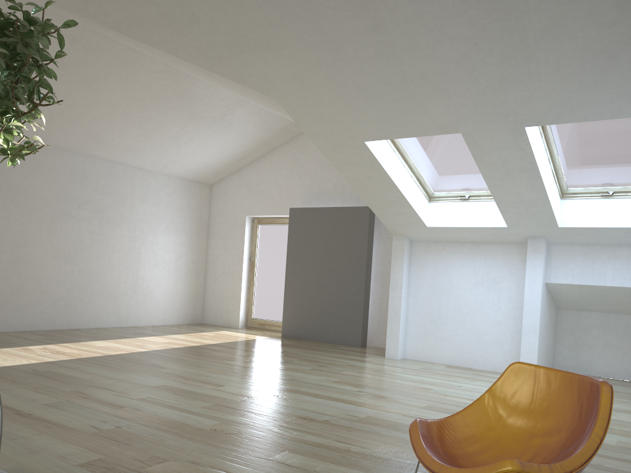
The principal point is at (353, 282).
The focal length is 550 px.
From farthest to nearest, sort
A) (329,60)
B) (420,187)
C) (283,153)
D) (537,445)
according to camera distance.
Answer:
(283,153), (420,187), (329,60), (537,445)

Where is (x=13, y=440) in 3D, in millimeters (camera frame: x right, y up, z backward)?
(-1942, -907, -3122)

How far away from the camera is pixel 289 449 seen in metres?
3.28

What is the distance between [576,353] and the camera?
7289 millimetres

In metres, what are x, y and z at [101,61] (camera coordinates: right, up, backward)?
(-3.09, 2.71, -6.72)

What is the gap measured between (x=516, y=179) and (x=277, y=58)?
2.63m

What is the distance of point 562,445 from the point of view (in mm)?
2145

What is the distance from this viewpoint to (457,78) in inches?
176

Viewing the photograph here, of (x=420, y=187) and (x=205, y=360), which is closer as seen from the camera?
(x=205, y=360)

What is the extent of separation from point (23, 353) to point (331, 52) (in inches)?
183

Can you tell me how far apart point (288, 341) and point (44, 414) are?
17.1 feet

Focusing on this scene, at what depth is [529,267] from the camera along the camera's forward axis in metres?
6.65

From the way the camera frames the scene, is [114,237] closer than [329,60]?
No

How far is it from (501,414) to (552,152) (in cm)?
398

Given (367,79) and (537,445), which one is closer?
(537,445)

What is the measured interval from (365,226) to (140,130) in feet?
12.3

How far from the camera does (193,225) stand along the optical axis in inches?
418

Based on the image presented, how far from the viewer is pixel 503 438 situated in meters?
2.34

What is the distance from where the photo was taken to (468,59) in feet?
13.9

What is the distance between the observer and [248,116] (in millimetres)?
8786

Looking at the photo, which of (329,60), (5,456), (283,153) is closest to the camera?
(5,456)

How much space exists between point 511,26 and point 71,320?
7693mm

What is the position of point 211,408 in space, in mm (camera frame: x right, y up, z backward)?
(-1075, -963, -4151)
